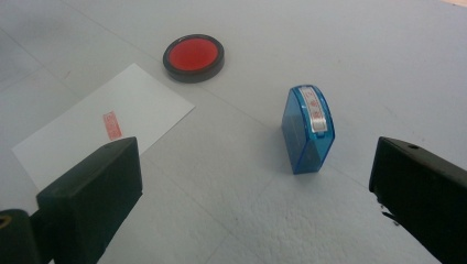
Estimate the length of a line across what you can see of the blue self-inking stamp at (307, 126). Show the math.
True span ≈ 6.9 cm
Endpoints: (298, 86), (318, 171)
Span in pixels = sqrt((318 - 298)^2 + (171 - 86)^2) = 87 px
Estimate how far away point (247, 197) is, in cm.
18.9
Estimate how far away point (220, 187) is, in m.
0.195
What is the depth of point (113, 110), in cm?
24.8
